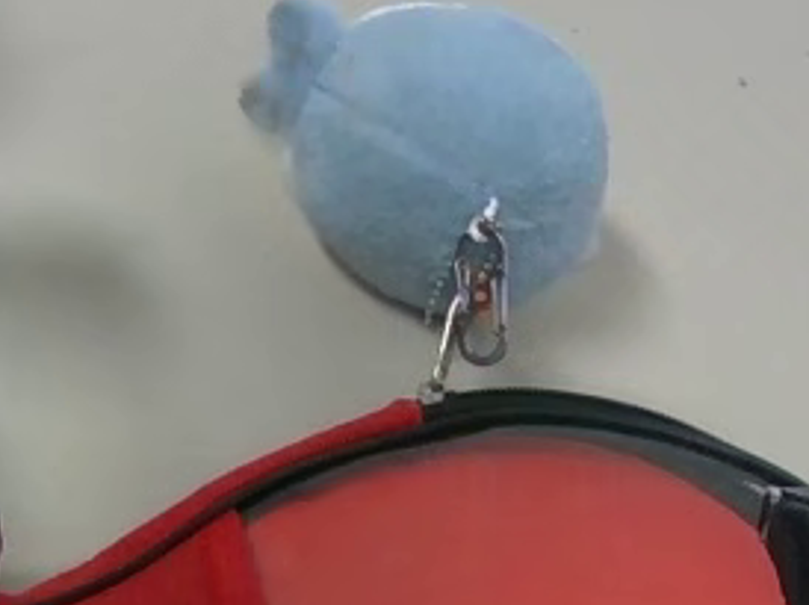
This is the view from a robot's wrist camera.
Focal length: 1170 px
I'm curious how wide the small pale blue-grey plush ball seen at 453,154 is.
0.070m
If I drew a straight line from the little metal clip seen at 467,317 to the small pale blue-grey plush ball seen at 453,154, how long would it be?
0.037m
